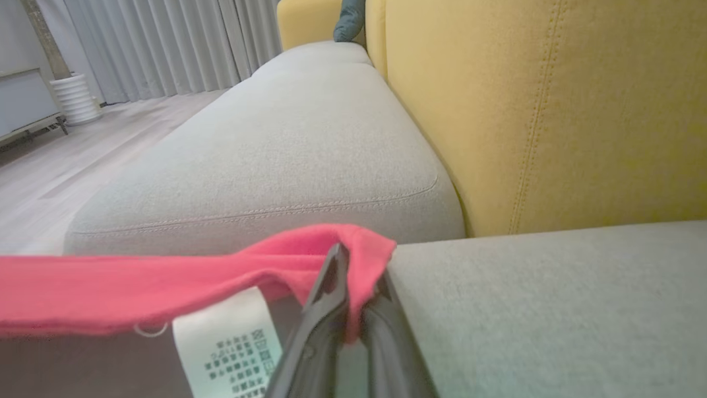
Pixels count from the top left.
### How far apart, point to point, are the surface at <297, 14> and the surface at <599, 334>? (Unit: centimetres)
266.7 centimeters

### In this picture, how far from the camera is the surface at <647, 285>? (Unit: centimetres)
18.9 centimeters

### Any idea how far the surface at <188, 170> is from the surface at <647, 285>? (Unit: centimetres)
51.4 centimeters

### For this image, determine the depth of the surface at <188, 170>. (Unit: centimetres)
47.3 centimeters

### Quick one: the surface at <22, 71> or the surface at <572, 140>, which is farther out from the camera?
the surface at <22, 71>

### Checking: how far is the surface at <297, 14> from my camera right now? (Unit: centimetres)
238.7 centimeters

